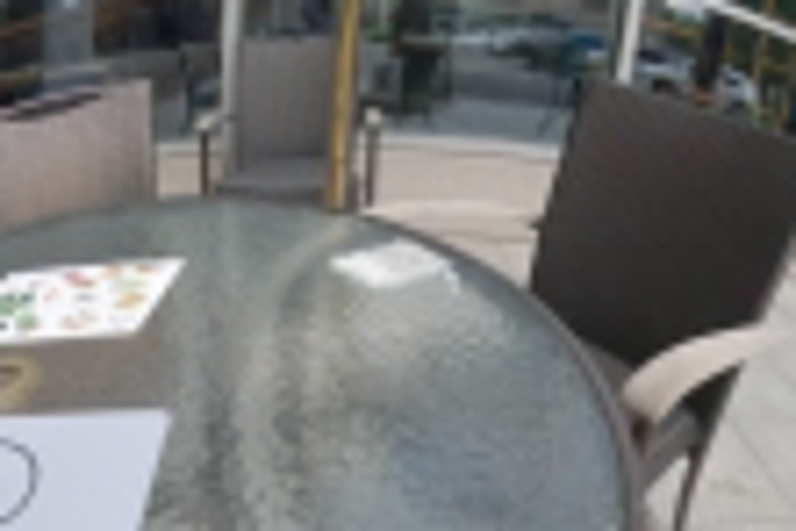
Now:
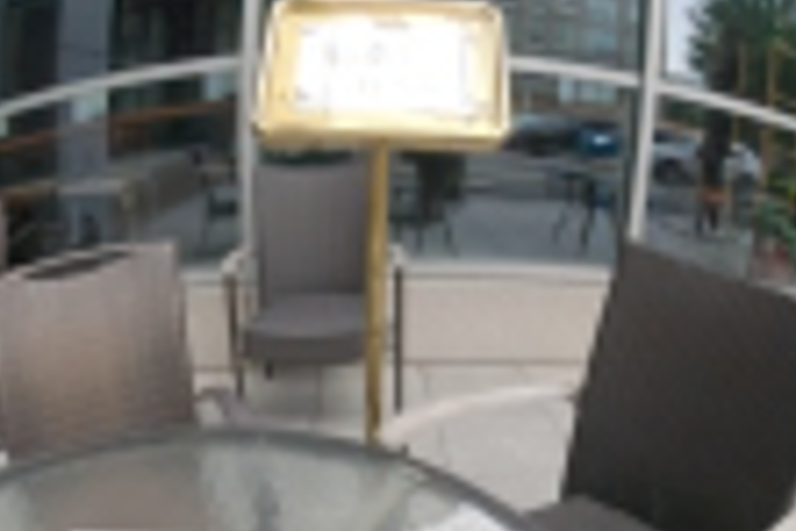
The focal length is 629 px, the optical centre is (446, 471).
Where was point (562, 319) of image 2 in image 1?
[540, 199]
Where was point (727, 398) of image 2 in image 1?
[691, 219]
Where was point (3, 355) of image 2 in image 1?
out of view
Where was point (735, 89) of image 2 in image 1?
out of view
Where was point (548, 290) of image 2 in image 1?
[527, 168]
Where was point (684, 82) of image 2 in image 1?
out of view
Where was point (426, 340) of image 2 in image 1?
[401, 213]
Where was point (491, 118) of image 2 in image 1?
out of view
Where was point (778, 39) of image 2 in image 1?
out of view
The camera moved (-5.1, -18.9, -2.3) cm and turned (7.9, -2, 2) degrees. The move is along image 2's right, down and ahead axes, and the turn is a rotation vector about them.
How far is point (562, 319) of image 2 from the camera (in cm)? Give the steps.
In image 1: (540, 199)
Lens distortion: too large to triangulate
Depth ≈ 299.0 cm
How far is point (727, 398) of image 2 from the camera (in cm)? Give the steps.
In image 1: (691, 219)
Lens distortion: too large to triangulate
Depth ≈ 104.6 cm
